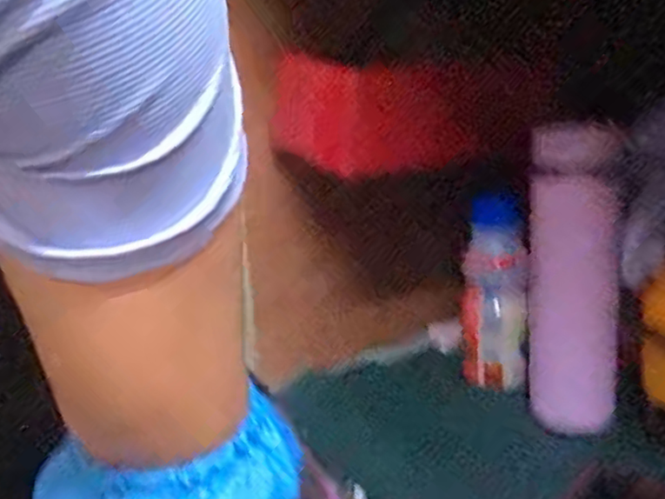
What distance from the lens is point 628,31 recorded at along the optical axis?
332 millimetres

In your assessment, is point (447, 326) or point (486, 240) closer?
point (486, 240)

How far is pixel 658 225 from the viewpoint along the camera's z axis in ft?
1.49

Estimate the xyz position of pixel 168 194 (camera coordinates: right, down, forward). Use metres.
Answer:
(-0.046, -0.015, 0.177)

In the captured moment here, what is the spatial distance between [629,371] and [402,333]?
27.6 centimetres

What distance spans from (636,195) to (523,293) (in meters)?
0.13

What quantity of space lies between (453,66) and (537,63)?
73 millimetres

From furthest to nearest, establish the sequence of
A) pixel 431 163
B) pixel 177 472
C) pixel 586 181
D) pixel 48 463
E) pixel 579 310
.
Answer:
pixel 431 163
pixel 579 310
pixel 586 181
pixel 48 463
pixel 177 472

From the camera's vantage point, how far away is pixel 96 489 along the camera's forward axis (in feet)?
0.80

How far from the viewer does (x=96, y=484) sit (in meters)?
0.24

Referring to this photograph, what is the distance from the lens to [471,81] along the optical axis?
18.47 inches

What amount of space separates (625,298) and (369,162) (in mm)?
249

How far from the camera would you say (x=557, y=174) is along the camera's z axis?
0.47 m

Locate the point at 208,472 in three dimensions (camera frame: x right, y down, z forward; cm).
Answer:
(-4.5, 8.0, 22.7)

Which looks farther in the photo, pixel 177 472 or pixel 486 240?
pixel 486 240

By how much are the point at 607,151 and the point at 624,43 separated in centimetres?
9.8

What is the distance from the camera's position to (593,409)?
492 millimetres

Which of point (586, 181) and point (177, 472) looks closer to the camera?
point (177, 472)

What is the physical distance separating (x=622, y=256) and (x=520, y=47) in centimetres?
17.0

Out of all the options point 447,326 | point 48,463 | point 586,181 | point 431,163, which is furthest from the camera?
point 447,326

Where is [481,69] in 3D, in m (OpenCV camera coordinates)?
(0.106, -0.129, 0.455)

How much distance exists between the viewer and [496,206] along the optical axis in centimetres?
52.5

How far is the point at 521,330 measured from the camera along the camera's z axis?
21.44 inches
